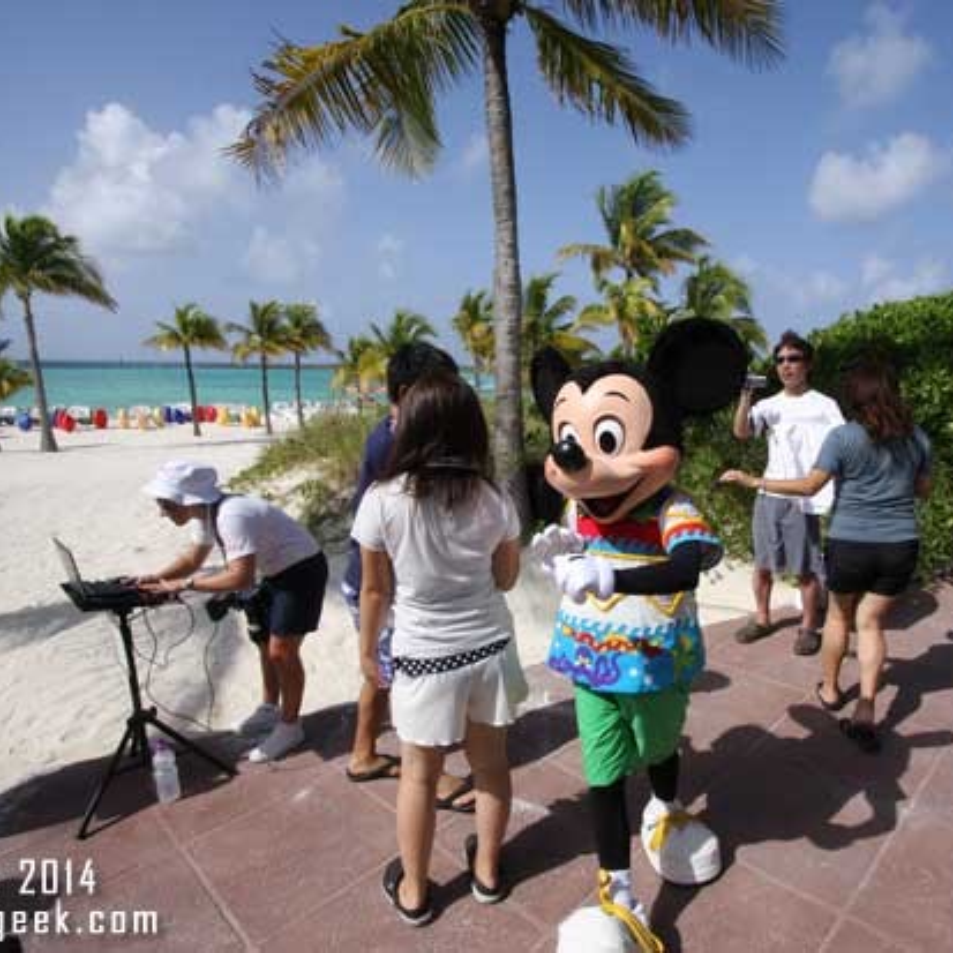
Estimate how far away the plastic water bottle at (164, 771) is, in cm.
296.7
